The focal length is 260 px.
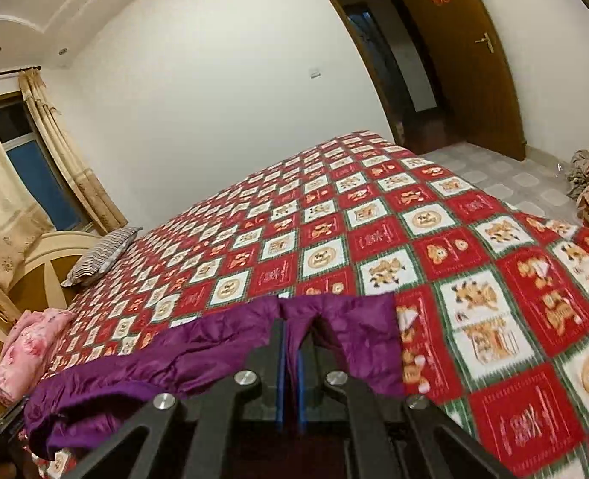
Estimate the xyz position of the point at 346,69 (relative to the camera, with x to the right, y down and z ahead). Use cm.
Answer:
(43.4, -140.6, 179.0)

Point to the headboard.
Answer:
[33, 287]

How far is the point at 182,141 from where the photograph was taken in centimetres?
200.5

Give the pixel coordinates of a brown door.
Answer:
[465,55]

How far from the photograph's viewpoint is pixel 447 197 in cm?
41.2

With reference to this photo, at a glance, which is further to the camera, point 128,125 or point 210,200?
point 128,125

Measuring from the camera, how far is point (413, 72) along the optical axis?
2.885 metres

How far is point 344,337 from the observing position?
0.252m

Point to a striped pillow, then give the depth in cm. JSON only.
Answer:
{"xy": [98, 255], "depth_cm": 123.4}

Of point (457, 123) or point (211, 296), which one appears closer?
point (211, 296)

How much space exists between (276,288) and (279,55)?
2.048 m

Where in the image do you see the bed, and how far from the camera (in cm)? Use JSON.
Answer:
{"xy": [380, 234], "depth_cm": 41.5}

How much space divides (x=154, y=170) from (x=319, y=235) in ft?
7.118

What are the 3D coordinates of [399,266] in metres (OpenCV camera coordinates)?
(0.143, 0.035, 0.334)

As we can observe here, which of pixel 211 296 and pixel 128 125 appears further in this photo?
pixel 128 125

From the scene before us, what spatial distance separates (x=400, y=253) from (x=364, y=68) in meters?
2.078

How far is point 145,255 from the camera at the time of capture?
41.17 inches

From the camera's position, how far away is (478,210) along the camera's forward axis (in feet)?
1.129

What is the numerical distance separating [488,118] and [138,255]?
101.79 inches

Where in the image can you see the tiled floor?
(508, 174)

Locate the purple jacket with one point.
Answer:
[218, 354]

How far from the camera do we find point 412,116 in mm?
3109

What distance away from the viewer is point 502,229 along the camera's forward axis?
0.289 metres
